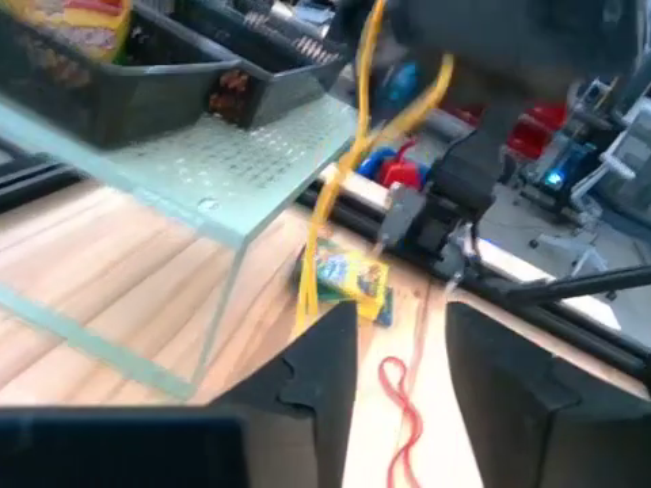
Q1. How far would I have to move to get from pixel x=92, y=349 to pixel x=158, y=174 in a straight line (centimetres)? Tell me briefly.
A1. 15.2 cm

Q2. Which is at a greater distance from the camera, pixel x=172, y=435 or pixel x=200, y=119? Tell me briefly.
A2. It would be pixel x=200, y=119.

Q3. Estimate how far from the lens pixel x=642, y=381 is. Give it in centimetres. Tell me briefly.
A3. 55.9 cm.

